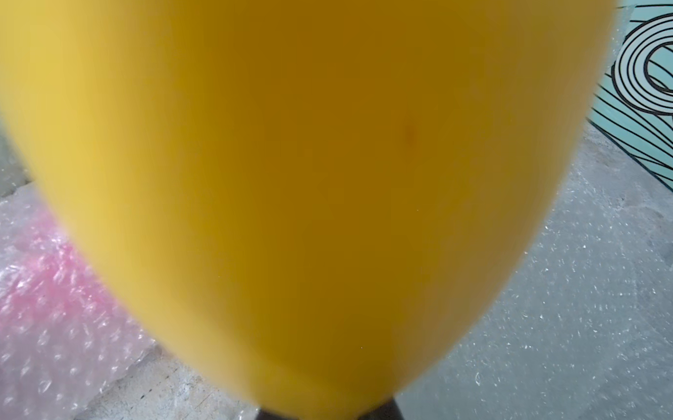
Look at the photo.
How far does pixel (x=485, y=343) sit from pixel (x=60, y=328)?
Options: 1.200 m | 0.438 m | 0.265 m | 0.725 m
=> 0.265 m
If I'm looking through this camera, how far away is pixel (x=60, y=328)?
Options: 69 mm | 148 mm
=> 148 mm
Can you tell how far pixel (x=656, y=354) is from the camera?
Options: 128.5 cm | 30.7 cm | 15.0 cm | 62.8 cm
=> 30.7 cm
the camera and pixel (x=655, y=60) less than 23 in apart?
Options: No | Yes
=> Yes
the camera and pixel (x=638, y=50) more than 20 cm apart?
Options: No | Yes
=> Yes
